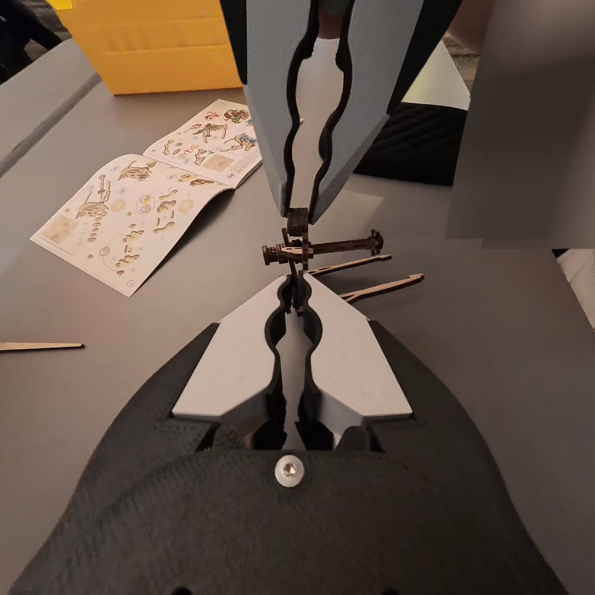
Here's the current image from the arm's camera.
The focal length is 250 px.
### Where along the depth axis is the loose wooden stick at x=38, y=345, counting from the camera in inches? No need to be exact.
7 in.

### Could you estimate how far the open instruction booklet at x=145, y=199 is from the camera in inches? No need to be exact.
10 in.

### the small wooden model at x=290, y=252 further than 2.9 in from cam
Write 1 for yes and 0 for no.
1

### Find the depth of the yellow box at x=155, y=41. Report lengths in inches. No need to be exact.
13 in.

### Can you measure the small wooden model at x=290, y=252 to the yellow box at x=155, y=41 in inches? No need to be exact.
16 in.

